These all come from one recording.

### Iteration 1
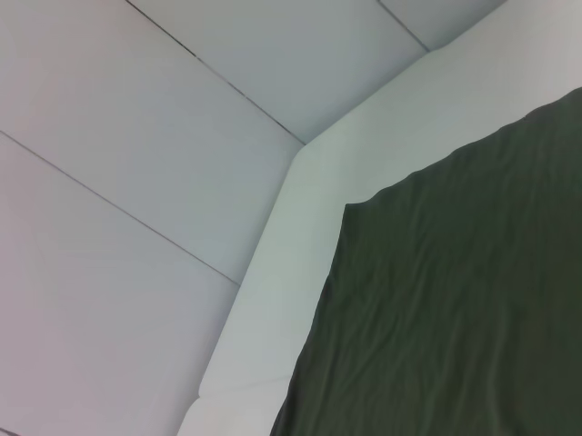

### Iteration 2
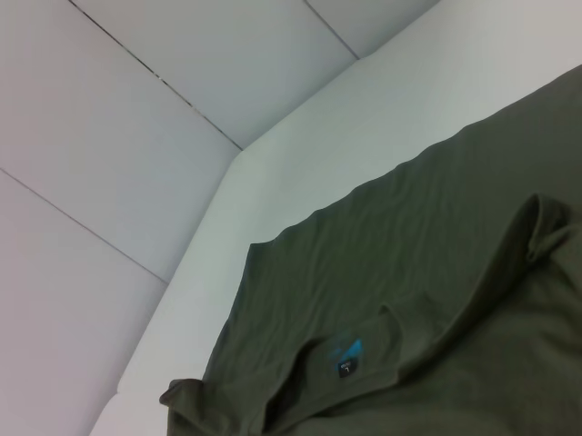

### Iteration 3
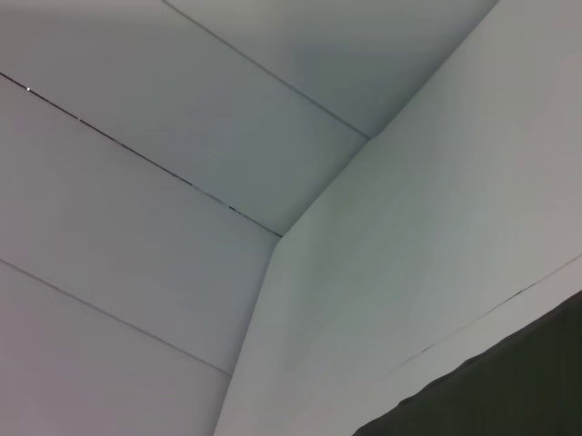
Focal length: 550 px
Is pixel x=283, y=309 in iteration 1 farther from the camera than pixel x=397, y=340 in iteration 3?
yes

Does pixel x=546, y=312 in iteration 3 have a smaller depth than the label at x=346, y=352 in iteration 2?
yes

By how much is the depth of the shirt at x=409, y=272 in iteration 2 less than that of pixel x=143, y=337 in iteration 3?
550 mm

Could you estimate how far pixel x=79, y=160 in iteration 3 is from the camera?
1144 mm

